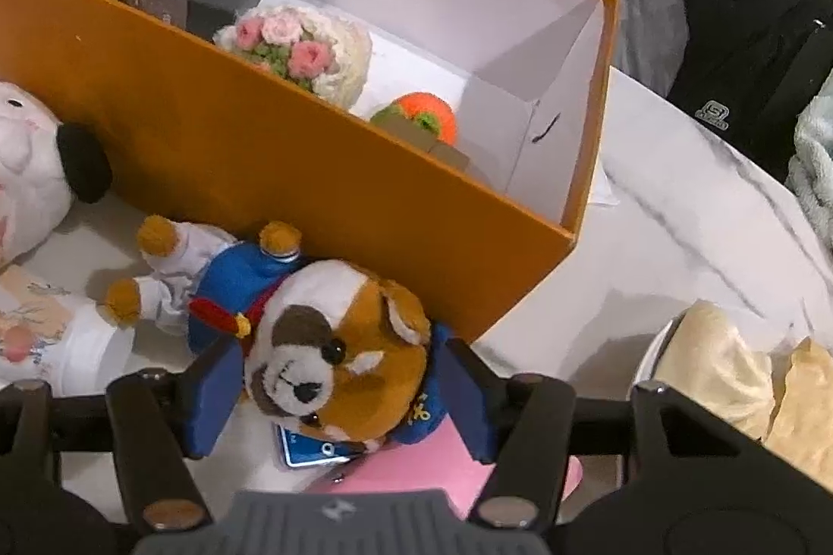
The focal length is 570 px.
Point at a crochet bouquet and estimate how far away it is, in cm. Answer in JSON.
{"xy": [294, 49], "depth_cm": 23.7}
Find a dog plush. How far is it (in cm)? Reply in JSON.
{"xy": [344, 355], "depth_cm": 18.2}
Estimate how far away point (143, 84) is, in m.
0.192
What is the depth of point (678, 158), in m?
0.393
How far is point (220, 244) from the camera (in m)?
0.210
